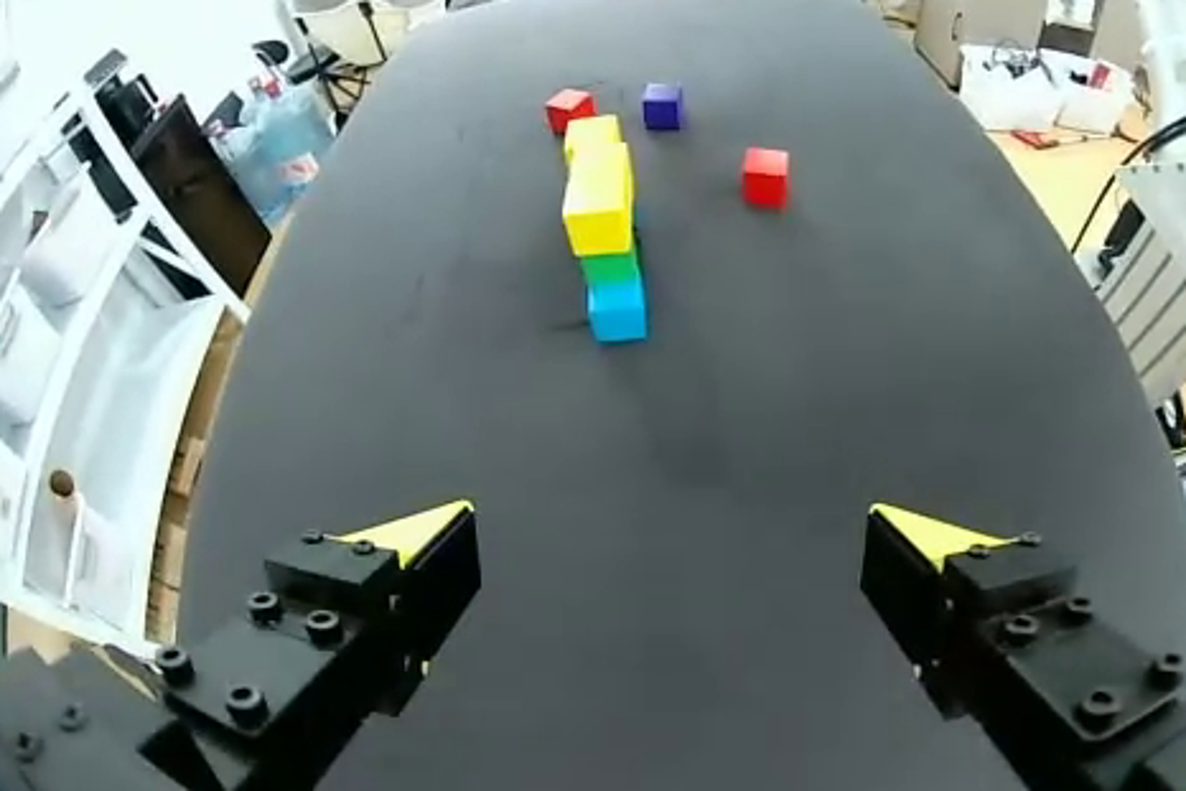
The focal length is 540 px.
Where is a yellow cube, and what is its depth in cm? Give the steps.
Pixel: (601, 176)
Edges: (566, 199), (632, 199)
Size in the image = 632 - 566 = 66 px
Actual size ≈ 3.4 cm
Depth = focal length × actual size / size in the image = 540 × 3.4 / 66 = 27.8 cm
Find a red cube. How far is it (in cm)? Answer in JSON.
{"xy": [764, 179], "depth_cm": 36.5}
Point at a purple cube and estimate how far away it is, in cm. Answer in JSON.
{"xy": [662, 100], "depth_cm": 42.8}
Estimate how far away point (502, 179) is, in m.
0.43
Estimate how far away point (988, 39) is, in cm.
164.3
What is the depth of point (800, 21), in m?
0.58
